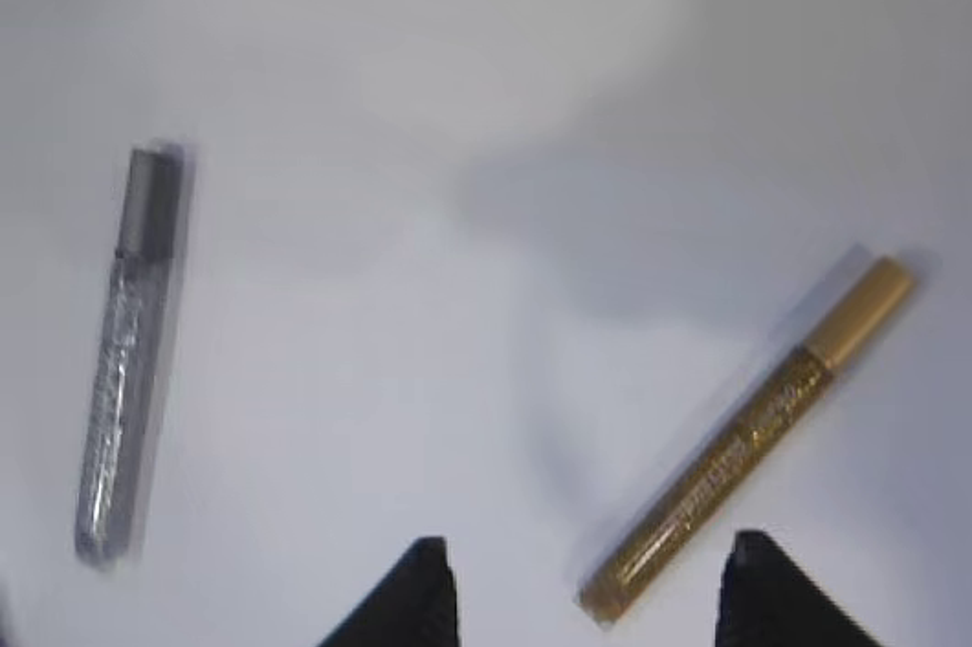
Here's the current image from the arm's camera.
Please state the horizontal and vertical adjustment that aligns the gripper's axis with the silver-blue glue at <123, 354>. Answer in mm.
138 mm left / 38 mm down
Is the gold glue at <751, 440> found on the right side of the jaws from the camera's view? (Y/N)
Y
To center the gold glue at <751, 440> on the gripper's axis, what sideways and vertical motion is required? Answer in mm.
49 mm right / 47 mm down
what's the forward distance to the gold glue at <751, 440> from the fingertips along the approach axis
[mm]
117 mm
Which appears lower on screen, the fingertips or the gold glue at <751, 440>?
the fingertips
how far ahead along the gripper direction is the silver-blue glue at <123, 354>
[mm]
160 mm
